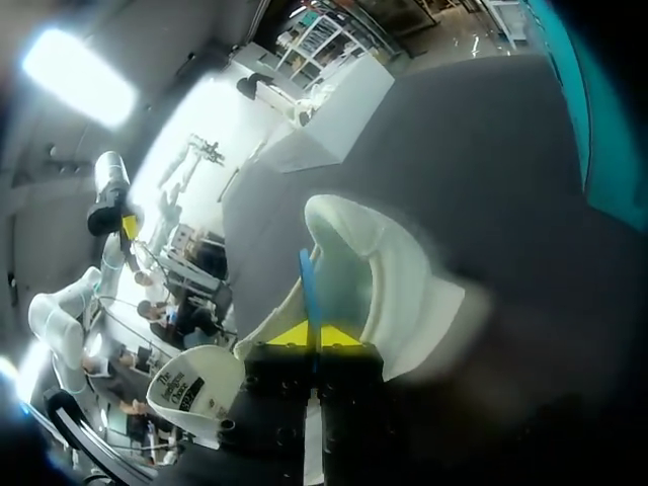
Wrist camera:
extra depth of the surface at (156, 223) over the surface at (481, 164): 1.2 m
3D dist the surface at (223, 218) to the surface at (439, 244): 1.5 m
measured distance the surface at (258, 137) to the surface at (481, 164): 4.8 m
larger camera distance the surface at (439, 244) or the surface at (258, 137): the surface at (258, 137)
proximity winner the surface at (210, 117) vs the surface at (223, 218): the surface at (223, 218)
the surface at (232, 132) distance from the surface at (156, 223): 3.3 m
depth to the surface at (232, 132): 3.8 m
